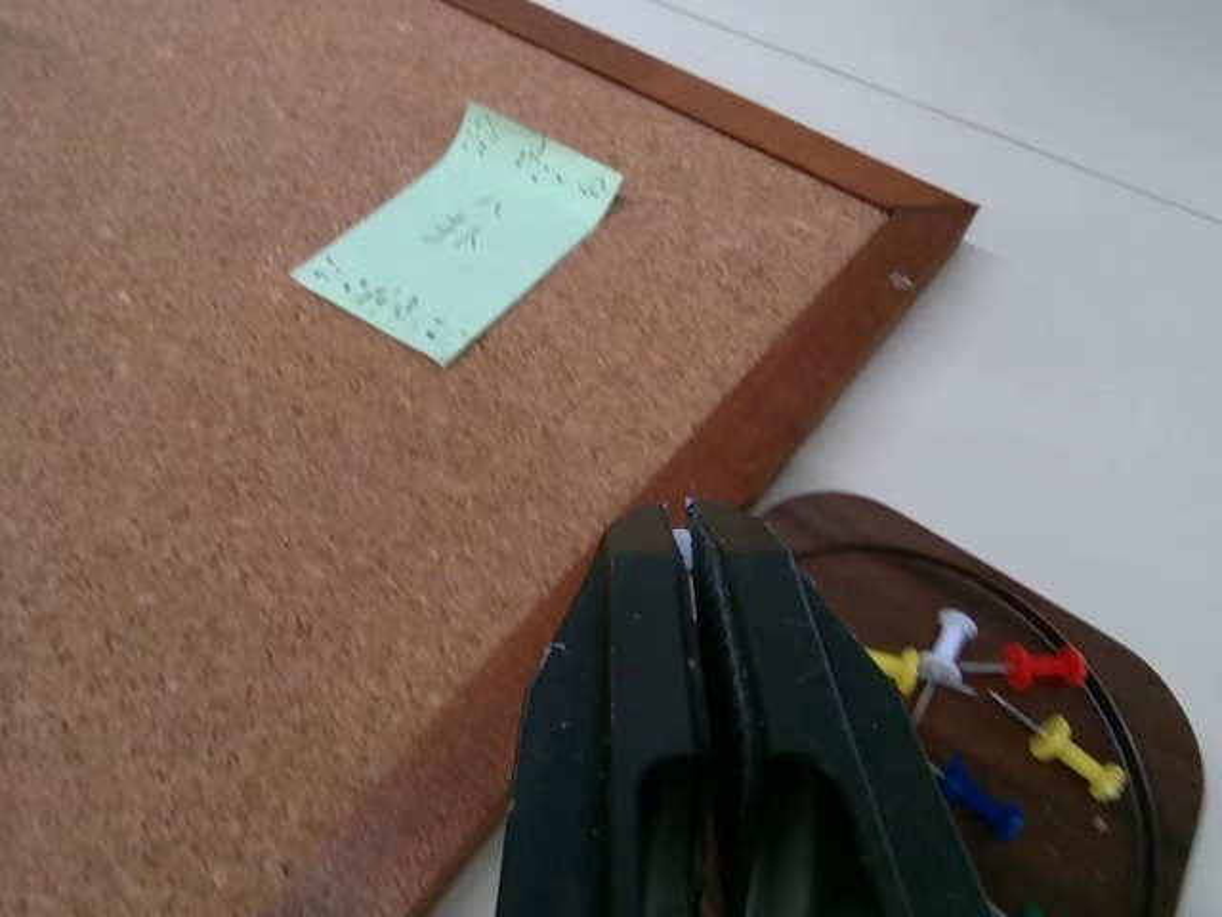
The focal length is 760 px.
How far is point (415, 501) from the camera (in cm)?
15.1
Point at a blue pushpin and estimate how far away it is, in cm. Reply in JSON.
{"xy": [1003, 816], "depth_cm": 12.0}
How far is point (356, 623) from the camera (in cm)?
13.7
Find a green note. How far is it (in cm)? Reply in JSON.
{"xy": [440, 262], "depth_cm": 18.7}
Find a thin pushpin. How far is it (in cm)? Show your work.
Location: (1020, 667)
Opposite edges: (959, 664), (1087, 669)
Size in the image = √((1087 − 959)² + (669 − 664)²) = 128 px
Physical size ≈ 2.2 cm
Distance = focal length × physical size / size in the image = 760 × 2.2 / 128 = 13.1 cm
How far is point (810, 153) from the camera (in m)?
0.216
